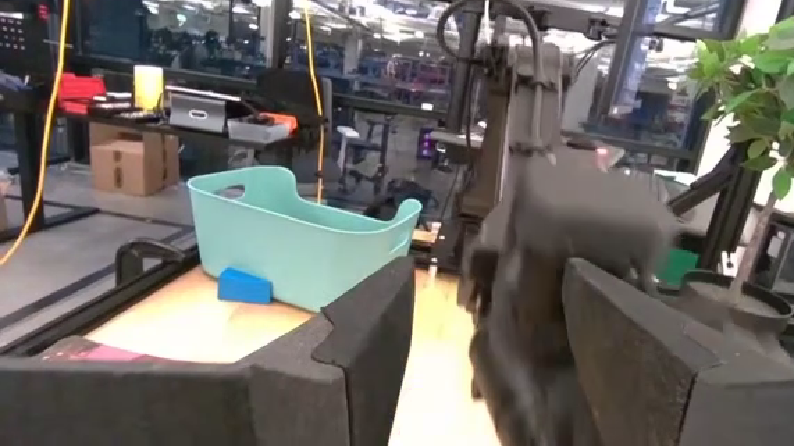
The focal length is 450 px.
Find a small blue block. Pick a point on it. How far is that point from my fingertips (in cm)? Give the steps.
Where the fingertips would meet: at (490, 279), depth ≈ 11.0 cm
Small blue block: at (244, 285), depth ≈ 52.2 cm
Ahead = object depth - fingertip depth = 52.2 - 11.0 = 41.2 cm
Right of the fingertips ≈ -24.9 cm
Down from the fingertips ≈ 8.0 cm
Straight-line distance = sqrt(ahead^2 + right^2 + down^2) = sqrt(41.2^2 + (-24.9)^2 + 8.0^2) = 48.8 cm
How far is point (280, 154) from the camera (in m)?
2.042
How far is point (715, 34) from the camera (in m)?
3.141
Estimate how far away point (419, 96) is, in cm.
342.9
